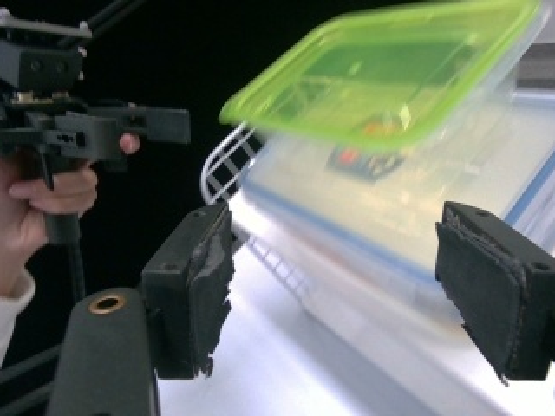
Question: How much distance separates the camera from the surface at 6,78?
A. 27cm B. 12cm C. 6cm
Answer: A. 27cm

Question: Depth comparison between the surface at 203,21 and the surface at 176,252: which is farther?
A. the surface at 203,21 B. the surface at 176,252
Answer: A. the surface at 203,21

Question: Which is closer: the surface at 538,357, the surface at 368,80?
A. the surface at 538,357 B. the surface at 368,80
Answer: A. the surface at 538,357

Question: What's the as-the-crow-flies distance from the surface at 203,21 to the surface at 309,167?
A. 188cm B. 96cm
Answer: B. 96cm

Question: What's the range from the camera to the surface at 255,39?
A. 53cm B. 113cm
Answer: B. 113cm

